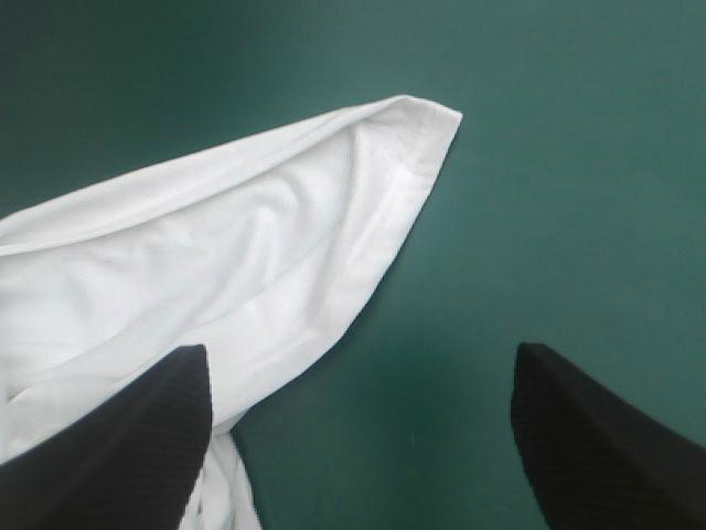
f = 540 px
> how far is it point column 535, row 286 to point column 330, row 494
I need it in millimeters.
151 mm.
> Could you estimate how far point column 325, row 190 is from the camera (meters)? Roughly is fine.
0.31 m.
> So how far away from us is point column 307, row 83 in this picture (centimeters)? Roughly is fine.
33 cm.
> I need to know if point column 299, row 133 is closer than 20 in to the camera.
Yes.
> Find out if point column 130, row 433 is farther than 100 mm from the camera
No.
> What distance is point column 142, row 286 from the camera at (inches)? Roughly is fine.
12 in.
